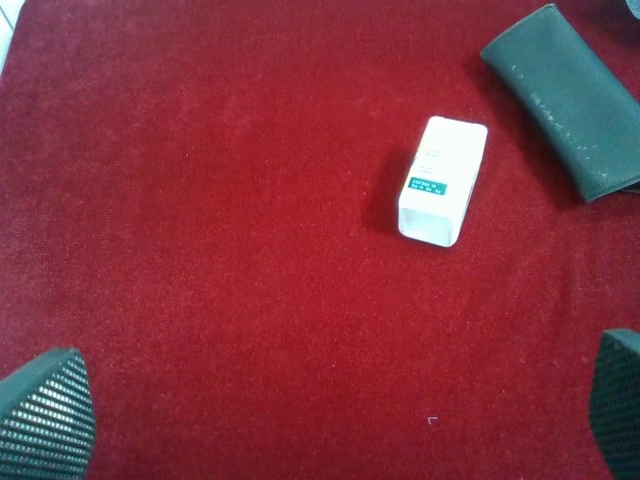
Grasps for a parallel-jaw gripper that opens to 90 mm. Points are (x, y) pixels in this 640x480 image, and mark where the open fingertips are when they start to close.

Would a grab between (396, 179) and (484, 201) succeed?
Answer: Yes

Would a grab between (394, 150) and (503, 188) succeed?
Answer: Yes

